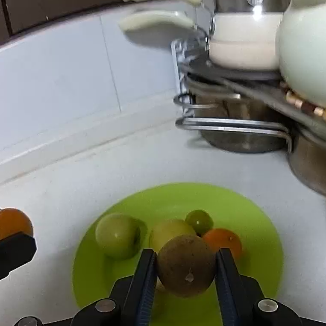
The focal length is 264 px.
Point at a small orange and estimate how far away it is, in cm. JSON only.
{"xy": [227, 239], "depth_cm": 24.1}
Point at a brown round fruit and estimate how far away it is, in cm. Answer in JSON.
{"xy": [186, 265], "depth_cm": 10.6}
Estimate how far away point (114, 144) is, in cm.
49.9
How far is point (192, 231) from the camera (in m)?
0.25
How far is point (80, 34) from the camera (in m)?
0.38
